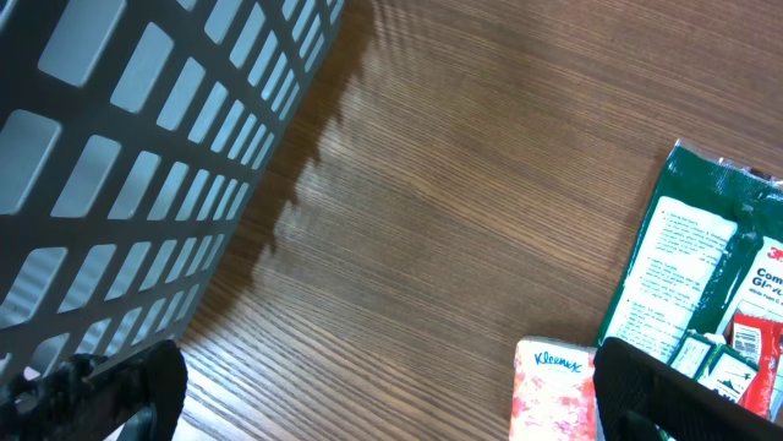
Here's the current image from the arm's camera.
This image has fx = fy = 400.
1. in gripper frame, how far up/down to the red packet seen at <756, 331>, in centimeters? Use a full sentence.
For the arm to point straight at the red packet seen at <756, 331>, its up/down shift in the gripper's frame is 11.2 cm down.
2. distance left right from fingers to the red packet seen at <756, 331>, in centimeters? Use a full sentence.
Measured sideways from the fingers, the position of the red packet seen at <756, 331> is 24.8 cm to the right.
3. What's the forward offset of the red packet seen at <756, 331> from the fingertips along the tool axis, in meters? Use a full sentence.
In the pointing direction, the distance still to close between the jaws and the red packet seen at <756, 331> is 0.137 m.
